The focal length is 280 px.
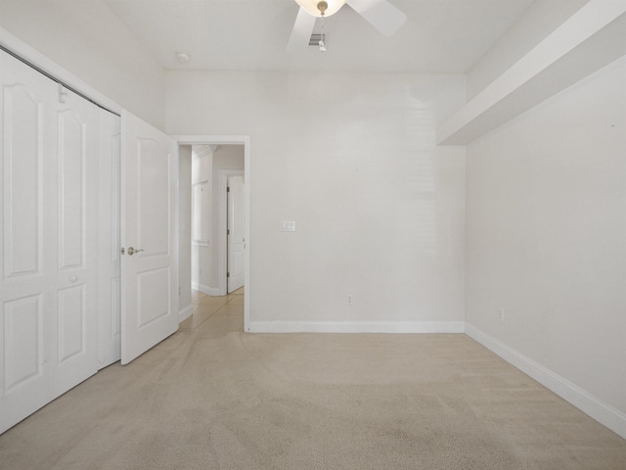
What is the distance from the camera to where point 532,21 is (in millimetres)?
2180

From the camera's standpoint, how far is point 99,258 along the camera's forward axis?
7.23ft

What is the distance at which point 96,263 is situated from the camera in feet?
7.15

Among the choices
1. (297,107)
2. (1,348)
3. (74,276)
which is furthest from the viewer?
(297,107)

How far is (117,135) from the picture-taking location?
2367 millimetres

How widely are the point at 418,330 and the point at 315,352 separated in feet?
4.10

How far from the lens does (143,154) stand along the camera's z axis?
8.28ft

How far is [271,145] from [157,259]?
167 centimetres

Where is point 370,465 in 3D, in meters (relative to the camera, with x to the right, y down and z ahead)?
(0.27, 1.11, 1.34)

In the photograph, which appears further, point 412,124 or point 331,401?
point 412,124

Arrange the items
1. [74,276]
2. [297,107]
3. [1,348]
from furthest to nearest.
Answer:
[297,107]
[74,276]
[1,348]

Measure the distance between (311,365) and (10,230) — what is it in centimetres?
217

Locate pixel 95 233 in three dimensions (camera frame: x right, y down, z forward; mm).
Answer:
(-1696, -11, 2170)

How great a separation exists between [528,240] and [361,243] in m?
1.49

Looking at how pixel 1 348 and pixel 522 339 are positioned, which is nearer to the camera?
pixel 1 348

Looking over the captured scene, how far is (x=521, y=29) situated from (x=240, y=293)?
511cm

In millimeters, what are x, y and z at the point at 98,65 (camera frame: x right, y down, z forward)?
(-1665, -1316, 2160)

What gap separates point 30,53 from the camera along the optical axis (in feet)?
5.32

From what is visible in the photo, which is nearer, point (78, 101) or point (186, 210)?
point (78, 101)

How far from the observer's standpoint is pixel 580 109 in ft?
5.96

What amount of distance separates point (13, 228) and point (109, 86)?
1.37m

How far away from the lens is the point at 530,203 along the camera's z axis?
222cm

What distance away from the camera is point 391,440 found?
150cm
